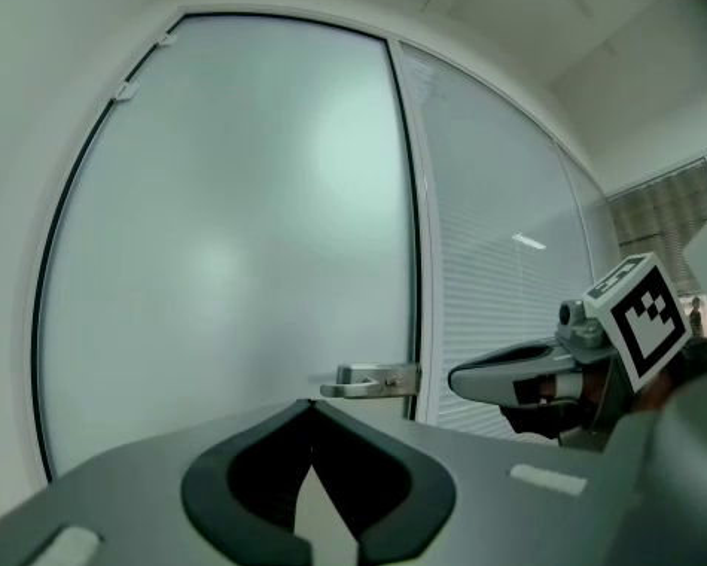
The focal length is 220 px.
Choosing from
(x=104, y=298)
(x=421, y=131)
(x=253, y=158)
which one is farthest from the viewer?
(x=421, y=131)

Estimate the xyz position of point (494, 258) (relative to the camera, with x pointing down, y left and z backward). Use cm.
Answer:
(-7.3, -40.7, -61.7)

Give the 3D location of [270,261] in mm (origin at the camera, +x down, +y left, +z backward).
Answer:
(-43, 157, -406)

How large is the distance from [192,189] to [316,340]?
401 millimetres

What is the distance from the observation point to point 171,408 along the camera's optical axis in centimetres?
29.1

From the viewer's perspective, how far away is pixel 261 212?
0.415 metres

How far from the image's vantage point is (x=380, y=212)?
511 millimetres

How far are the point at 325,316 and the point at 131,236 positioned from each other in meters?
0.429

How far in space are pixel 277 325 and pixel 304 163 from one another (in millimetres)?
360

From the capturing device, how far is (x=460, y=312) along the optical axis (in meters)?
0.531

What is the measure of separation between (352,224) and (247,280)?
0.810ft

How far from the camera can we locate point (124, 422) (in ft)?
0.797

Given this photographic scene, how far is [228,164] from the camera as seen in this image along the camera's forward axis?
407 millimetres

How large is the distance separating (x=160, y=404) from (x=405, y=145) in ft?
2.750

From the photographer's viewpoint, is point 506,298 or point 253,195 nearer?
point 253,195

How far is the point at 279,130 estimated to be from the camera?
462 mm

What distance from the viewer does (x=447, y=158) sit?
0.607 meters

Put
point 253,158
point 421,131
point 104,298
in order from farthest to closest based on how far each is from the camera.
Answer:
point 421,131 → point 253,158 → point 104,298

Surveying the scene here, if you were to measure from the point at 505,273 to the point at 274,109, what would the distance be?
2.525 feet

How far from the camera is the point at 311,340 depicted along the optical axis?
0.413 meters

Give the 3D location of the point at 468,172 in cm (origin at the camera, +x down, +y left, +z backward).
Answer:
(-33.3, -35.3, -63.5)

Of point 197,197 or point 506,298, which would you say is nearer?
point 197,197

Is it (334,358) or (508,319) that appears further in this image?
(508,319)
